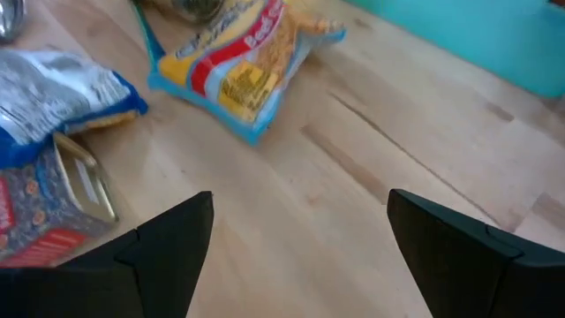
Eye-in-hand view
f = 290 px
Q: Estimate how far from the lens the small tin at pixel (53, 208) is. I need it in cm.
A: 16.2 centimeters.
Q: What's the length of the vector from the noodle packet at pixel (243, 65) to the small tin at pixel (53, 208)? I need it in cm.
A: 14.3 centimeters.
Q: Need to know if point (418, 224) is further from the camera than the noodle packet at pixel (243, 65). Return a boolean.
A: False
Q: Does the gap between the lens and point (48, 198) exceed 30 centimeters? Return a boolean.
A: False
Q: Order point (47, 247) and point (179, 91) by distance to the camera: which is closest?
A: Point (47, 247).
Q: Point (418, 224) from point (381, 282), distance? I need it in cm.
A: 10.1 centimeters.
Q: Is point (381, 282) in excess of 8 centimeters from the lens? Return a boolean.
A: True
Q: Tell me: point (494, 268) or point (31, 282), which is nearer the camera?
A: Point (31, 282).
